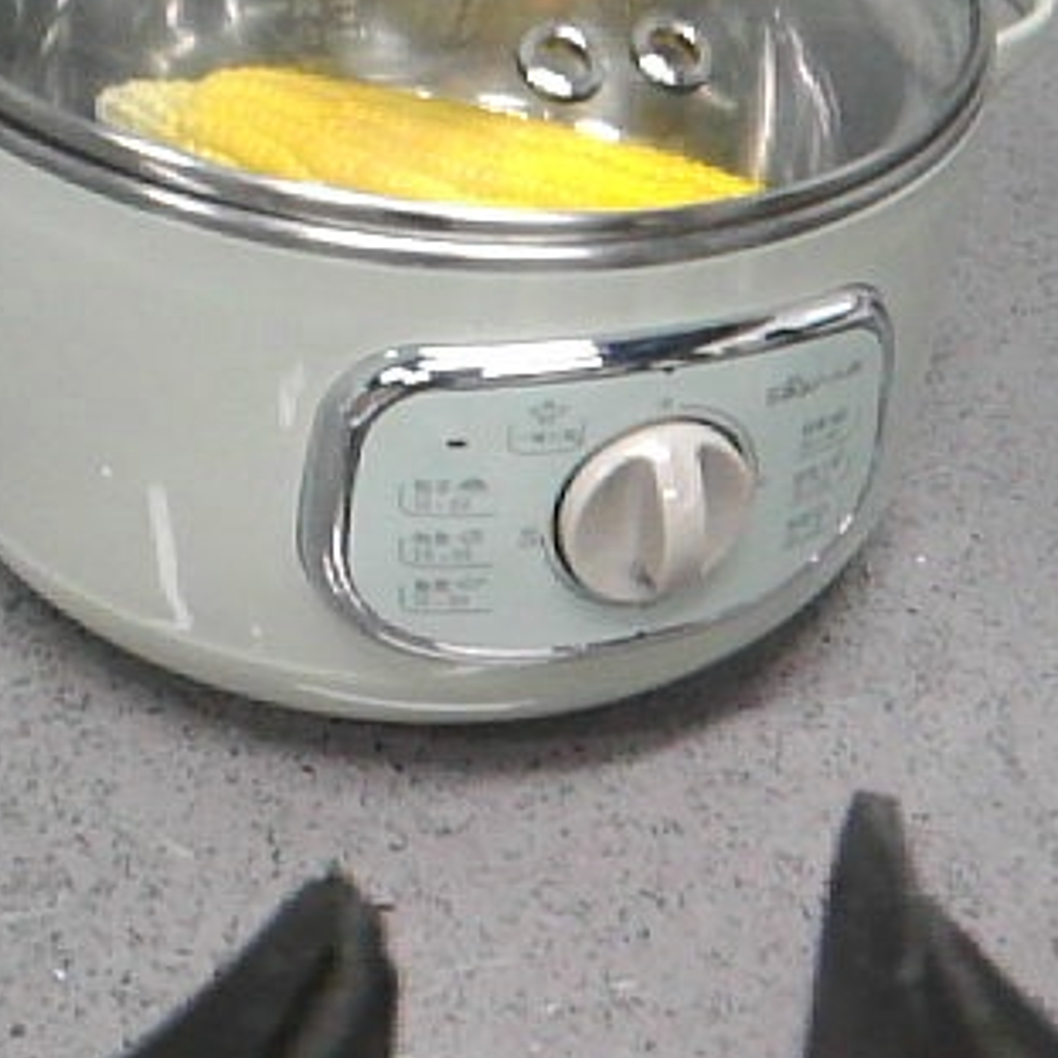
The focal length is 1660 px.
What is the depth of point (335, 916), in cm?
11.2
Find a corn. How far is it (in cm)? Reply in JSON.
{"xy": [270, 120], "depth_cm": 38.4}
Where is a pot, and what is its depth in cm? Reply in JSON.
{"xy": [382, 450], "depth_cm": 29.4}
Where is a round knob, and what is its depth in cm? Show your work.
Location: (654, 508)
Edge pixels: (567, 556), (749, 465)
Span in pixels = √((749 − 567)² + (556 − 465)²) = 203 px
Real span ≈ 3.9 cm
Distance from the camera = focal length × real span ÷ span in pixels = 1660 × 3.9 ÷ 203 = 31.9 cm
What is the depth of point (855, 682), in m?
0.406
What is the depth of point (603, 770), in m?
0.377
